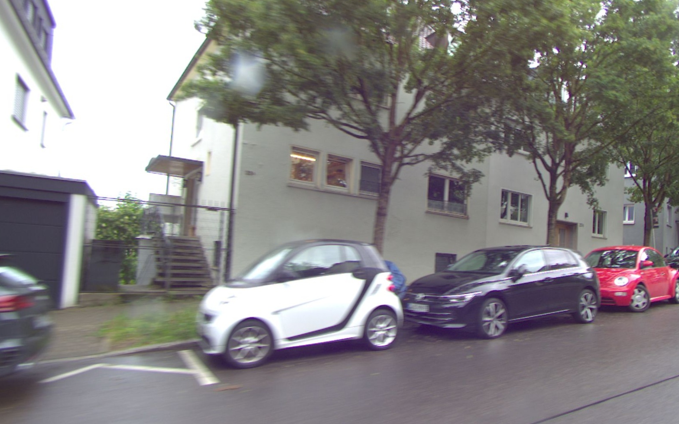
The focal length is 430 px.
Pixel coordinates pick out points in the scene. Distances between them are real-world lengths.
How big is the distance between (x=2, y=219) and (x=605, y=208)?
23.6m

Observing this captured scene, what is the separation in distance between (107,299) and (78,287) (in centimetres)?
143

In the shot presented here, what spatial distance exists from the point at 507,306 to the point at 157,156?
11.5 metres

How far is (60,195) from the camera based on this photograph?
951cm

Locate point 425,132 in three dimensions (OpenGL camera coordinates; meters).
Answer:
(1.97, 1.75, -9.72)

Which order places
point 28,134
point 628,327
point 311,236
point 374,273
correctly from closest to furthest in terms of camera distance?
1. point 374,273
2. point 628,327
3. point 311,236
4. point 28,134

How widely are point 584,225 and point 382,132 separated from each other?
50.4 ft

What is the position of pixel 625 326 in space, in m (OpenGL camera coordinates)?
(6.30, -2.43, -8.91)

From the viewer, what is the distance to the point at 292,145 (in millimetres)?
12219

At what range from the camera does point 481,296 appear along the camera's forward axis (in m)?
6.60

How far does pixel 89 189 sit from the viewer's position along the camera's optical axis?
36.3ft

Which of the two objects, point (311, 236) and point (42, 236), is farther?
point (311, 236)

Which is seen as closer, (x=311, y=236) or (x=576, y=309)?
(x=576, y=309)

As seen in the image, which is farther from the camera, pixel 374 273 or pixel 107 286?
pixel 107 286

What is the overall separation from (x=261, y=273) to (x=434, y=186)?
44.5 ft

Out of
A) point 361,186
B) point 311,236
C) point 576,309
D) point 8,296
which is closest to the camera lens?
point 8,296

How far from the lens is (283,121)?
23.8ft

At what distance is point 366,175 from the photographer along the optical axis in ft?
46.2

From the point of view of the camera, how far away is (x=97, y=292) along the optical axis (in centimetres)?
973

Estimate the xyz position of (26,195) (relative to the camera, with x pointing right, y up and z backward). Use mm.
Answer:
(-6428, 313, -9295)

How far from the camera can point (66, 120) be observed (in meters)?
20.8

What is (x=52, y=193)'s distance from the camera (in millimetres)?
9459

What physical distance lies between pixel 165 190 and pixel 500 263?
16.1 metres
